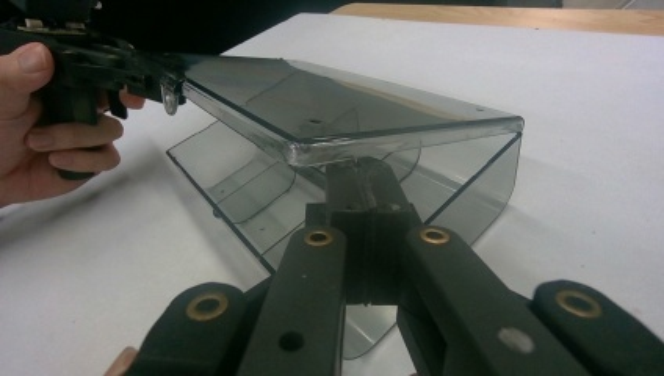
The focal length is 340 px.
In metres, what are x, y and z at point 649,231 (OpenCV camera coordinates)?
(0.141, 0.019, 0.150)

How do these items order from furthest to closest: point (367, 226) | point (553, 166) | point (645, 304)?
1. point (553, 166)
2. point (645, 304)
3. point (367, 226)

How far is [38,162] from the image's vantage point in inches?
10.38

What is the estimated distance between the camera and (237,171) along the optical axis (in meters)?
0.27

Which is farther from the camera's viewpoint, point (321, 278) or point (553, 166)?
point (553, 166)

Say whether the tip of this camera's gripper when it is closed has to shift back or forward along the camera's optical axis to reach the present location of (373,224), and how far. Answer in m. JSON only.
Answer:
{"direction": "back", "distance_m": 0.034}

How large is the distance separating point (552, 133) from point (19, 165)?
0.38 metres

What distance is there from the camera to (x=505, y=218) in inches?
6.89

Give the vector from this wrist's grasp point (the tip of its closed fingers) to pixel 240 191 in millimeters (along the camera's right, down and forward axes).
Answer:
(-75, -3, 137)

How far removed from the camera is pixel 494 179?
0.495 feet

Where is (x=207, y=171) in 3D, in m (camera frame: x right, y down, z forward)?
(-0.093, -0.012, 0.255)

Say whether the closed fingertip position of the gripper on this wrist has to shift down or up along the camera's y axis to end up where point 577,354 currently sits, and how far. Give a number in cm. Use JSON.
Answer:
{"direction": "down", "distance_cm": 1.7}

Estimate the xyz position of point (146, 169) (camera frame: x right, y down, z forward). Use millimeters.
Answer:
(-174, -17, 320)

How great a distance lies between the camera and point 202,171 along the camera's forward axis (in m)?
0.25

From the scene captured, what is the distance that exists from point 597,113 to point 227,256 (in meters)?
0.25

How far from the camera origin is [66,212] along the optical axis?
304mm

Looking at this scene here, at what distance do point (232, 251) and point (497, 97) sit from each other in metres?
0.22

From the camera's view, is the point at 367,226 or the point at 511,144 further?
the point at 511,144

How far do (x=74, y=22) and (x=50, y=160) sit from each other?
0.10 meters

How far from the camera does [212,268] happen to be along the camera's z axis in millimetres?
205

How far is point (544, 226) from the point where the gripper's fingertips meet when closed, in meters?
0.11

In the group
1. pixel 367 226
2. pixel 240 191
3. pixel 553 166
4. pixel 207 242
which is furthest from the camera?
pixel 240 191

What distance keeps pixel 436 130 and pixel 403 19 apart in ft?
1.40

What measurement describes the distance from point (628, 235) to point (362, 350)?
129mm

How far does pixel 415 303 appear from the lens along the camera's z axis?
0.237ft

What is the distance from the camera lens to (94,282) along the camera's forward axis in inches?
8.85
